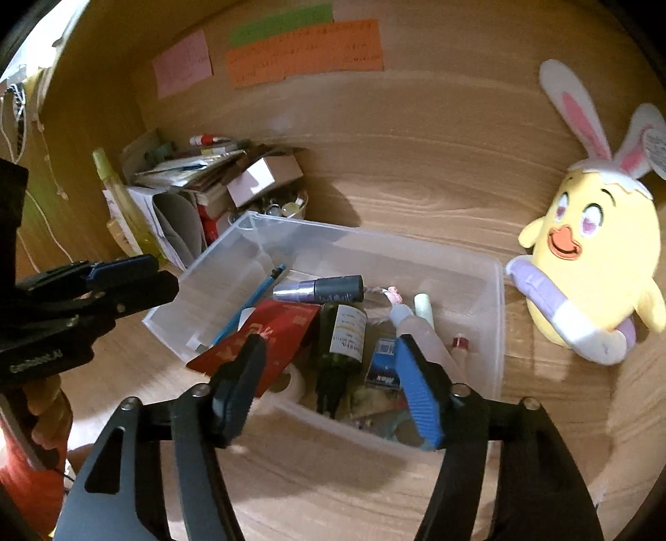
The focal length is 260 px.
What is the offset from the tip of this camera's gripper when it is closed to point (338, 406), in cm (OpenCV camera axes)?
(0.6, 5.8, 4.1)

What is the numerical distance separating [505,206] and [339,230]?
0.208 m

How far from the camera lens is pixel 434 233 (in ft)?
1.043

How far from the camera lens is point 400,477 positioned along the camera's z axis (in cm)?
14.0

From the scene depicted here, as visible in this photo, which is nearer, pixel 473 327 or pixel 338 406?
pixel 338 406

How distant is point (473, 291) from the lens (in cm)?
21.1

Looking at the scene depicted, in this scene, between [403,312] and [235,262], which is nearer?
[403,312]

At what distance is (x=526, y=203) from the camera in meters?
0.230

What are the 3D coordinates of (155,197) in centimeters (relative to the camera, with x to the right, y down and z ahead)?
(-20.5, -9.4, 24.4)

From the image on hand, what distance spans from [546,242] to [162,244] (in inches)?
18.46

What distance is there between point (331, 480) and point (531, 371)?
0.658 ft

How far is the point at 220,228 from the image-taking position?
0.324 metres

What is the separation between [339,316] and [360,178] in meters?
0.195

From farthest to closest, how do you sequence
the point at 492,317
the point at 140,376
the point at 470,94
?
1. the point at 140,376
2. the point at 470,94
3. the point at 492,317

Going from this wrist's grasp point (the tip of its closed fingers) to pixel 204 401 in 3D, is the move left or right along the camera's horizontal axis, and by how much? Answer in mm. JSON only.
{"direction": "left", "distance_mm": 39}

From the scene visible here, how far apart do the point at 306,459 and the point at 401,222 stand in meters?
0.293

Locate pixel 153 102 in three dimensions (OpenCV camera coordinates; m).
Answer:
(-0.329, -0.328, 0.314)

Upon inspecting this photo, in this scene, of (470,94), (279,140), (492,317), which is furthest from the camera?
(279,140)

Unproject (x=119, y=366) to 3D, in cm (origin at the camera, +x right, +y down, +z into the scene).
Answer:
(-26.2, 11.3, 22.8)

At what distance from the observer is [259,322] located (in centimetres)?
20.3

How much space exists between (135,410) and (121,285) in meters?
0.074

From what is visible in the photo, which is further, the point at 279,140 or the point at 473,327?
the point at 279,140

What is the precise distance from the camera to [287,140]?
30.7cm

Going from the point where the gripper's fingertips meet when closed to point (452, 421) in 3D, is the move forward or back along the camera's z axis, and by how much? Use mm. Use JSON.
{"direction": "back", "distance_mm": 70}

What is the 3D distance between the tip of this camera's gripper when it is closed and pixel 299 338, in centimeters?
6.0

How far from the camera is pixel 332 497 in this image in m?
0.136

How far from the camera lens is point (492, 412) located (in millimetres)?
64
